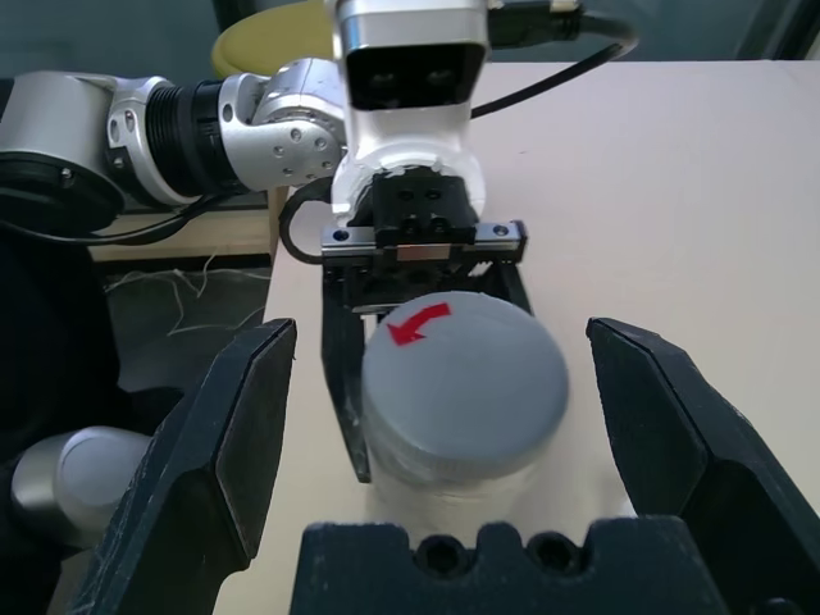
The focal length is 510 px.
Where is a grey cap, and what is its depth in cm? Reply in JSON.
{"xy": [465, 385], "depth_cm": 12.3}
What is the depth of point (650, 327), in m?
0.37
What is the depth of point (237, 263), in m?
1.42
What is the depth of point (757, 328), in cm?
37.0
